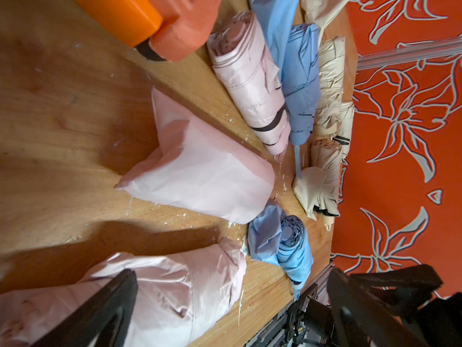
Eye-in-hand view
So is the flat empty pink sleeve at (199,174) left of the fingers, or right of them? left
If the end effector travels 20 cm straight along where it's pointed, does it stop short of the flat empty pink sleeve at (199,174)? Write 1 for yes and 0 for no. 0
